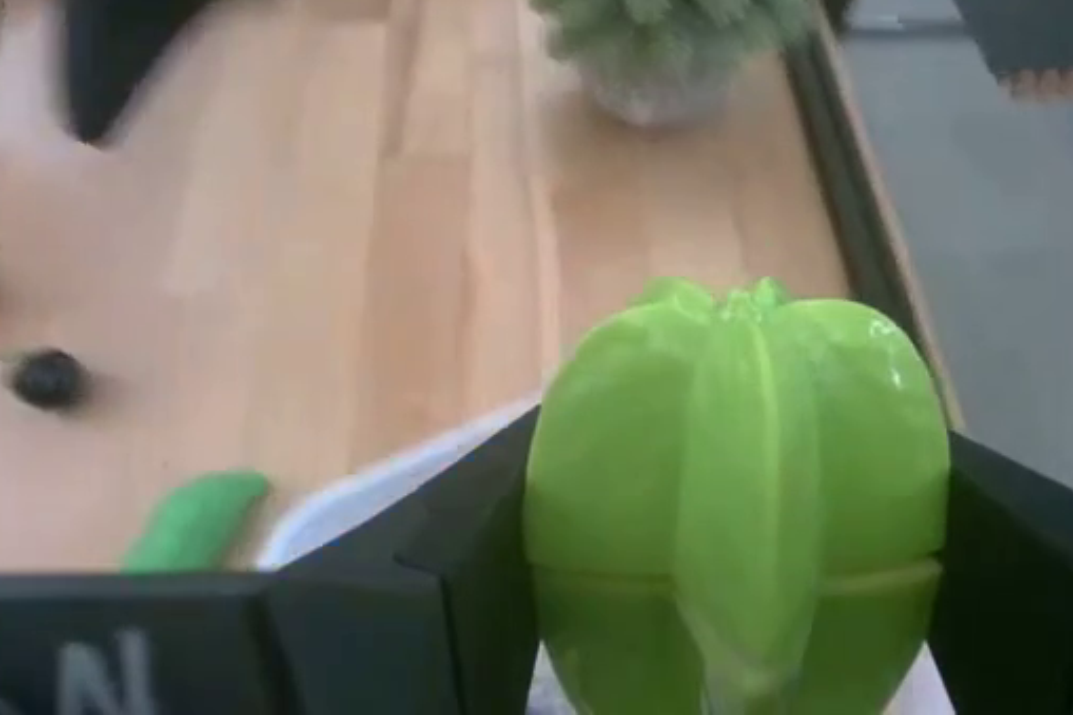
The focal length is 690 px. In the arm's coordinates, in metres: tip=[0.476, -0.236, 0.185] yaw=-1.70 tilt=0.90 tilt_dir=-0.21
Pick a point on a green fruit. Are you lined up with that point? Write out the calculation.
Green fruit: pixel (738, 473)
Spot straight below the gripper: (706, 447)
Gap right in the picture ≈ -0.004 m
Gap up in the picture ≈ -0.016 m
Picture right, in the arm's axes = (cos(yaw), sin(yaw)) = (cos(-1.70), sin(-1.70)) = (-0.129, -0.992)
Picture up, in the arm's axes = (-sin(yaw), cos(yaw)) = (0.992, -0.129)
Move = gap right × picture right + gap up × picture up = -0.004 × (-0.129, -0.992) + (-0.016) × (0.992, -0.129) = (-0.015, 0.006) m
Goal = tip + move = (0.476, -0.236) + (-0.015, 0.006) = (0.461, -0.230) m
Length of the move = √((-0.015)² + 0.006²) = 0.016 m
Lined up (within 0.02 m)? 0.016 < 0.02, so yes
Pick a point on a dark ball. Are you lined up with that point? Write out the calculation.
Dark ball: pixel (49, 380)
Spot straight below the gripper: (706, 447)
Gap right in the picture ≈ -0.240 m
Gap up in the picture ≈ 0.086 m
Picture right, in the arm's axes = (cos(yaw), sin(yaw)) = (cos(-1.70), sin(-1.70)) = (-0.129, -0.992)
Picture up, in the arm's axes = (-sin(yaw), cos(yaw)) = (0.992, -0.129)
Move = gap right × picture right + gap up × picture up = -0.240 × (-0.129, -0.992) + 0.086 × (0.992, -0.129) = (0.116, 0.227) m
Goal = tip + move = (0.476, -0.236) + (0.116, 0.227) = (0.592, -0.009) m
Length of the move = √(0.116² + 0.227²) = 0.255 m
Lined up (within 0.02 m)? 0.255 ≥ 0.02, so no
